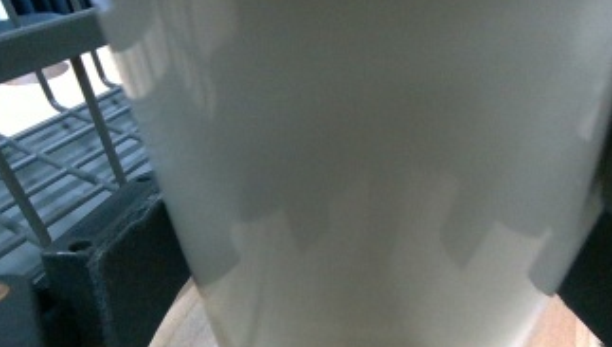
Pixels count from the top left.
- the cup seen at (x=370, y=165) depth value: 4.8cm
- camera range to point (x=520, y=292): 6.5cm
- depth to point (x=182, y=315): 15.7cm
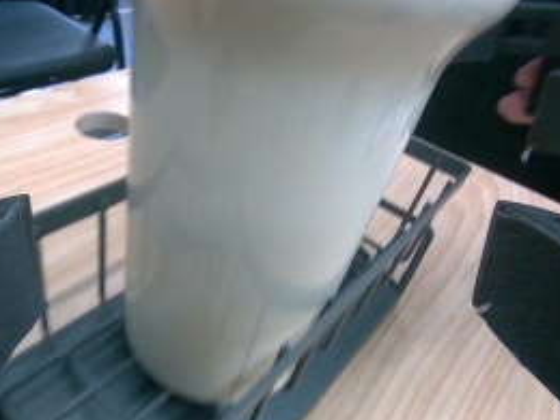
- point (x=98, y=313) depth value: 19.5cm
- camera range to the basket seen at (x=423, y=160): 25.5cm
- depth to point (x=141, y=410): 16.5cm
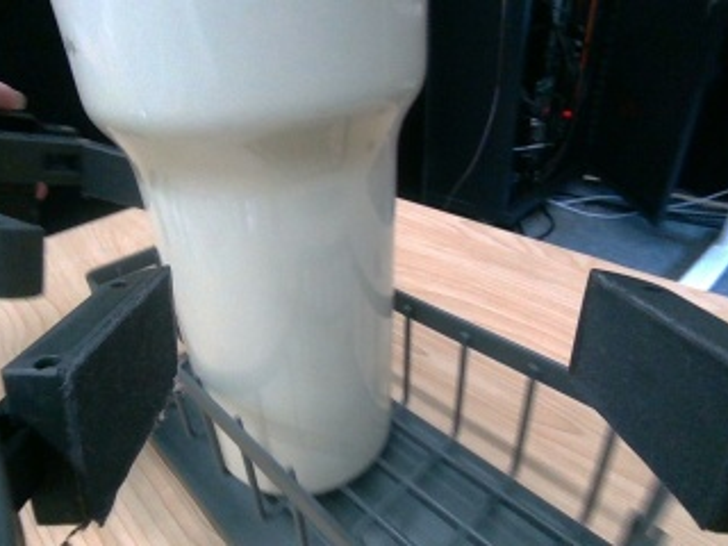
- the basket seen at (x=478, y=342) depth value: 18.5cm
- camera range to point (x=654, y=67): 152.7cm
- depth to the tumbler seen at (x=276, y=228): 13.0cm
